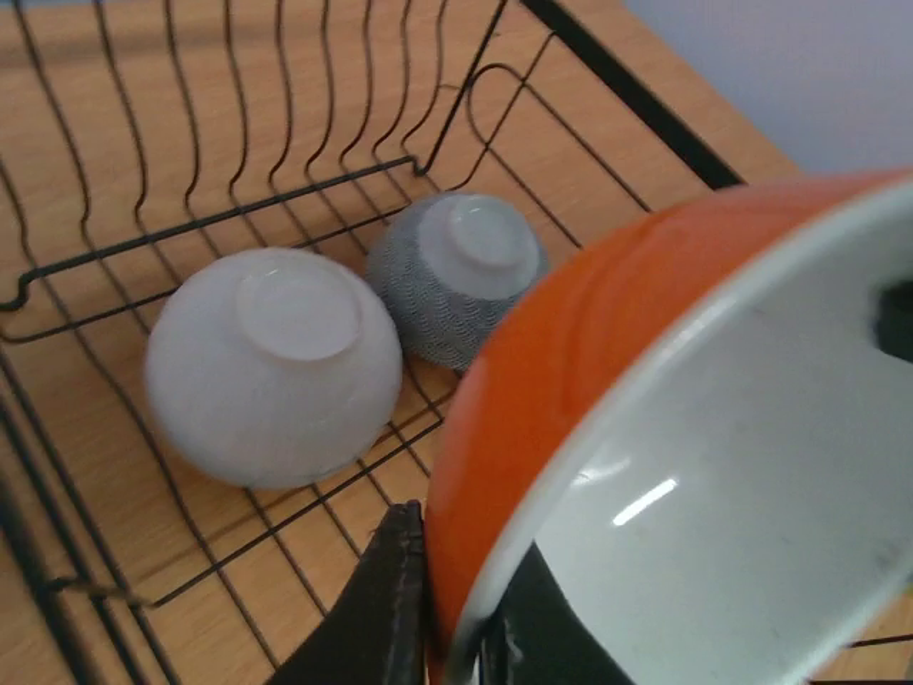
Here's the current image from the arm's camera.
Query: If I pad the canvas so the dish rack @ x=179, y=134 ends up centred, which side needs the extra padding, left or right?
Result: left
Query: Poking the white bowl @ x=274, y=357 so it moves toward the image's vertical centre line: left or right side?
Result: left
